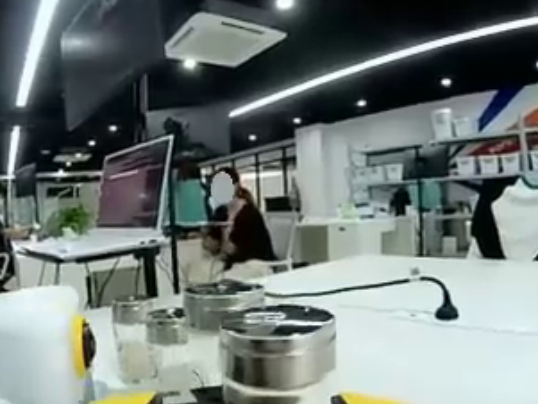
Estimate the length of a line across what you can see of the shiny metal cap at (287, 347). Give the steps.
True span ≈ 4.9 cm
Endpoints: (222, 347), (335, 347)
Apparent span = 335 - 222 = 113 px
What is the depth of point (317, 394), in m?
0.152
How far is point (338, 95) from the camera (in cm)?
551.9
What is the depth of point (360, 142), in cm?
583.5
